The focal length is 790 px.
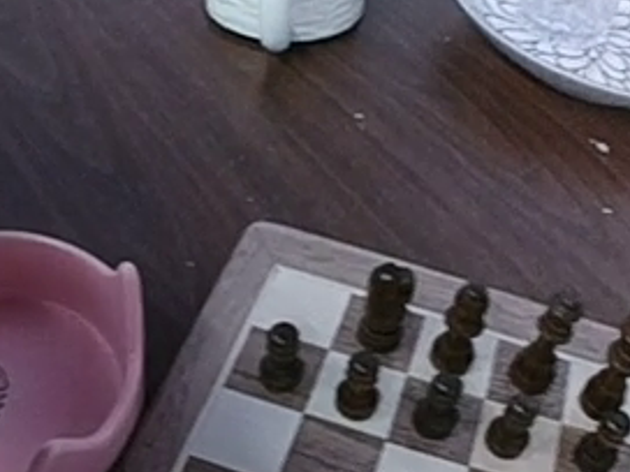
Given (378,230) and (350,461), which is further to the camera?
(378,230)

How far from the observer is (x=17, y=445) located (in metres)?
0.268

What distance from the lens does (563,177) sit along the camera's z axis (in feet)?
1.355

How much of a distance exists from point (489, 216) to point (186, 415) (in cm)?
19.2

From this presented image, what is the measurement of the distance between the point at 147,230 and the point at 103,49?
16.4 cm

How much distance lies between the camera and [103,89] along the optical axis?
0.438 metres

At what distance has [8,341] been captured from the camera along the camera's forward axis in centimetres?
30.0

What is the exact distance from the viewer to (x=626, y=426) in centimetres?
24.7

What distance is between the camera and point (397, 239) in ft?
1.213

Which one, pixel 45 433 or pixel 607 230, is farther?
pixel 607 230

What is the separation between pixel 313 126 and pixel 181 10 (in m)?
0.148

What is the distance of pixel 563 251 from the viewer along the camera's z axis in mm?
374

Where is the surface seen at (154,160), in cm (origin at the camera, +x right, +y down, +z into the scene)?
(-8.2, -3.9, 39.8)

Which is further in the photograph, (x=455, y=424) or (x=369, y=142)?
(x=369, y=142)

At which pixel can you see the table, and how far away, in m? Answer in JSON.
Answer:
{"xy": [103, 123], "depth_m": 0.416}

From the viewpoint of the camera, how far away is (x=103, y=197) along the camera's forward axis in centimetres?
37.5

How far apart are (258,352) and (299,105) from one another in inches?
7.47

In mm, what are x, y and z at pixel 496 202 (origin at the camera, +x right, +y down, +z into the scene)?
(92, -18, 393)
